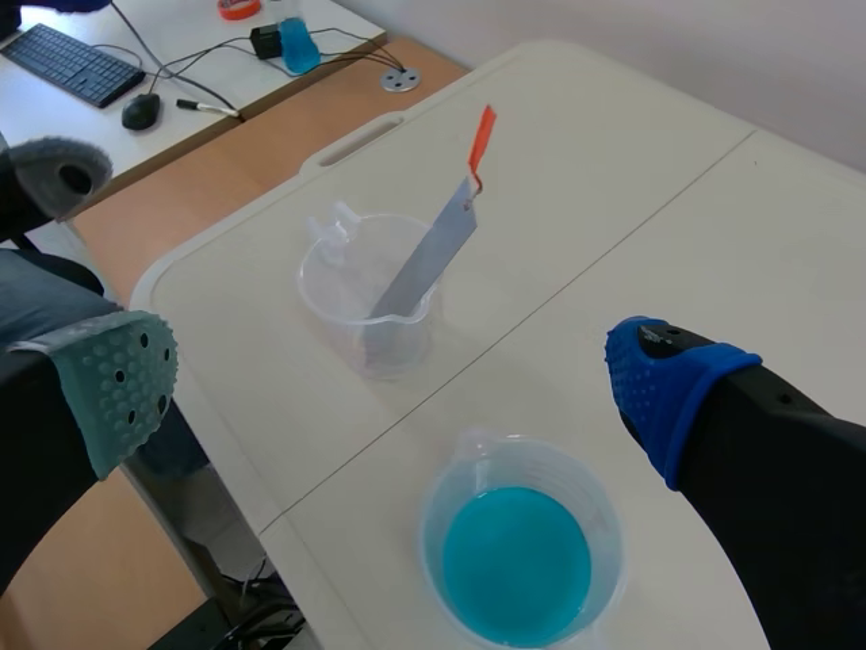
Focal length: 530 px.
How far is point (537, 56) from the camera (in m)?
0.59
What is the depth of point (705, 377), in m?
0.09
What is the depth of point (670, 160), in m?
0.48
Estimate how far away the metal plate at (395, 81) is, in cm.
98.0
